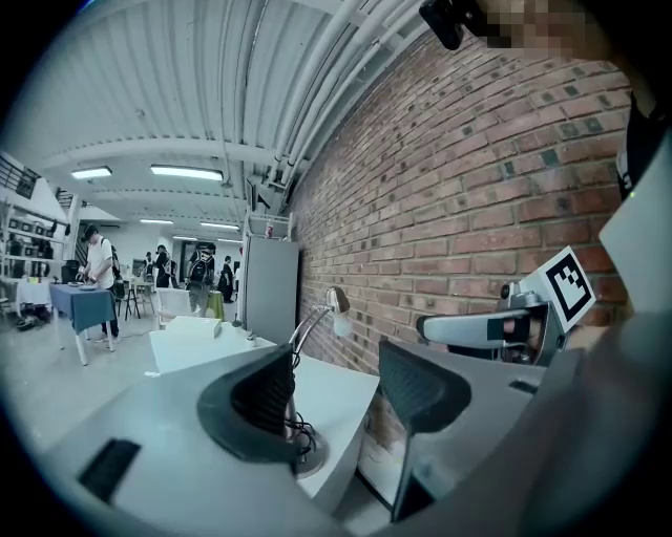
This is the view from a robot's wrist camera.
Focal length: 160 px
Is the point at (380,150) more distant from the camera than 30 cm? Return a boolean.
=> True
